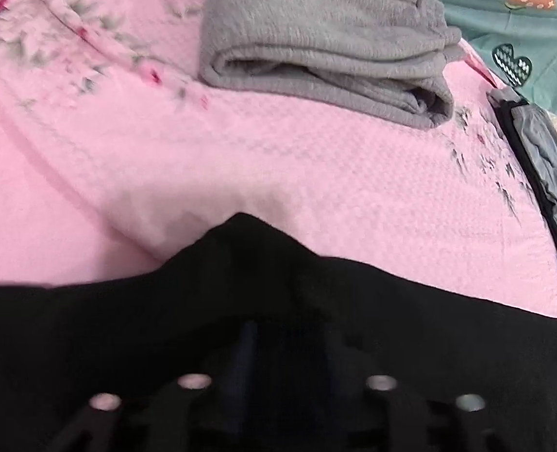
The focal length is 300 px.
Taking depth into account, what's the distance between the folded grey blanket @ (325, 40) and the pink bedspread @ (92, 185)? No need to be exact. Tell me briefly.
Answer:
Approximately 167 millimetres.
What's the camera depth reading for the pink bedspread @ (92, 185)? No need to be exact. Tell me briefly.
Answer:
Maybe 132 millimetres.
Distance of the black pants @ (43, 355) relative to the point at (309, 13)? No need to be exact. Tell me briefly.
Answer:
Approximately 260 millimetres.
